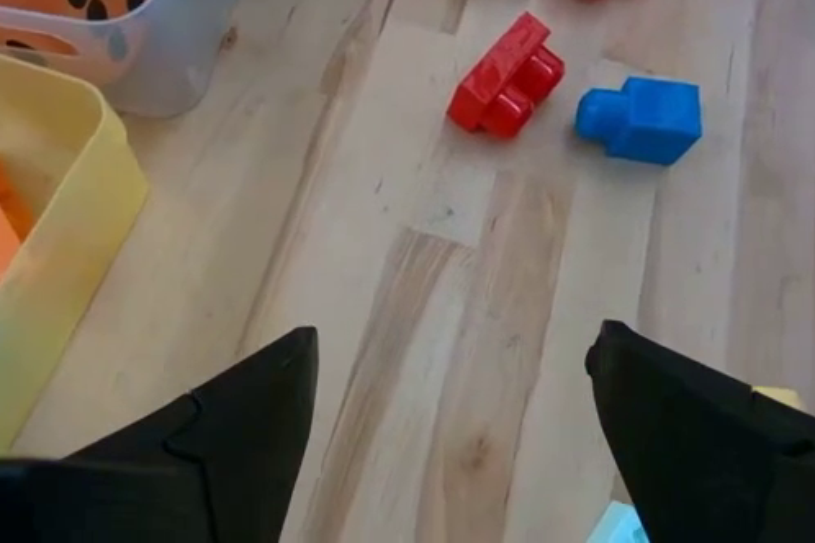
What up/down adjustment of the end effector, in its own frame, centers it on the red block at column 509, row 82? The gripper should go 4.5 cm up.
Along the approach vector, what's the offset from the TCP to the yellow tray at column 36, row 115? The yellow tray at column 36, row 115: 17.8 cm.
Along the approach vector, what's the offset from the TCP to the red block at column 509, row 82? The red block at column 509, row 82: 19.5 cm.
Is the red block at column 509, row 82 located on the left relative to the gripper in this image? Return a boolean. False
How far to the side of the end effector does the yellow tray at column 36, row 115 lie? About 19.8 cm left, I think.
